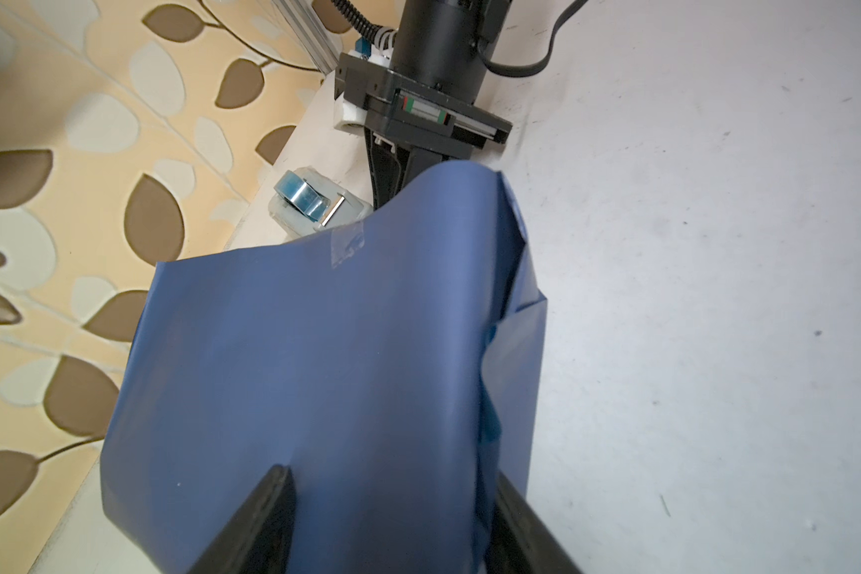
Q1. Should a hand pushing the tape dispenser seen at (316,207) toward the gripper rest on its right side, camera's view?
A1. no

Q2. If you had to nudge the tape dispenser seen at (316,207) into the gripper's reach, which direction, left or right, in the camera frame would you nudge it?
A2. right

